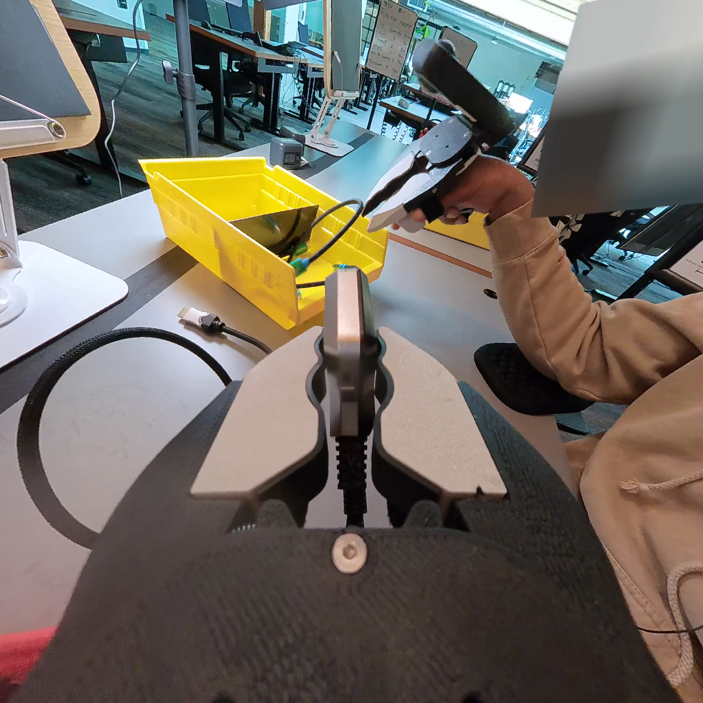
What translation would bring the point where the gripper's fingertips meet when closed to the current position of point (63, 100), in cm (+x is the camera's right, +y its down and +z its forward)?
(-25.9, -21.7, 12.2)

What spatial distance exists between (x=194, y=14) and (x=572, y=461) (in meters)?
4.152

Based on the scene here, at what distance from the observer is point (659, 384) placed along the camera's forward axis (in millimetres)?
329

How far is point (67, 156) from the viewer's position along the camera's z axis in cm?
186.6

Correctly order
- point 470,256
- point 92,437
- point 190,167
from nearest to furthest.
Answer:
1. point 92,437
2. point 190,167
3. point 470,256

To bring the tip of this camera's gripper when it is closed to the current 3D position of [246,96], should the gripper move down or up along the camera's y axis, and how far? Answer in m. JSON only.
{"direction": "up", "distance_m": 3.365}

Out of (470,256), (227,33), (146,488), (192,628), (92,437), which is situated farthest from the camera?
(227,33)

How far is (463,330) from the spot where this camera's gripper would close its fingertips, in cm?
41.5

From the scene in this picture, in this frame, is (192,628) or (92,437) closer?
(192,628)

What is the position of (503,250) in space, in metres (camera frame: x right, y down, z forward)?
(0.197, -0.131, 0.383)

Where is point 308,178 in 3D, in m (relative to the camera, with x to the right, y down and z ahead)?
(-0.113, -0.456, 0.778)

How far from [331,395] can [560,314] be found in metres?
0.410

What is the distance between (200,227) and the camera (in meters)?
0.382

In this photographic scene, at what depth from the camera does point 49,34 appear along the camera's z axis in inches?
10.10

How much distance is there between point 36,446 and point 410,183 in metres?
0.406

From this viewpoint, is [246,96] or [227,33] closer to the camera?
[227,33]

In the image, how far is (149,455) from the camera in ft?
0.820

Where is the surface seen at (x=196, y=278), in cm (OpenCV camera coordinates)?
(-21.7, -10.2, 41.4)

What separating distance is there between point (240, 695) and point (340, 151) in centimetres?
127.3

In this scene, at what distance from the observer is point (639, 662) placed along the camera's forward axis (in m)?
0.042

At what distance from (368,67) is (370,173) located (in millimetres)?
1631

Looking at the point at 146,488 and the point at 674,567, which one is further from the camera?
the point at 674,567

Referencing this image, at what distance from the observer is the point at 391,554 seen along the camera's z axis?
5.0cm

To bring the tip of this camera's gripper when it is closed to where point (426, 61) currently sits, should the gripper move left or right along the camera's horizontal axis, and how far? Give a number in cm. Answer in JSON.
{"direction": "right", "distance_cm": 6.6}

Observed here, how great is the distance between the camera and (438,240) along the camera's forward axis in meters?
0.733

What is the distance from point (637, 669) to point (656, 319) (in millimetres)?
457

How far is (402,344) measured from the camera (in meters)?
0.113
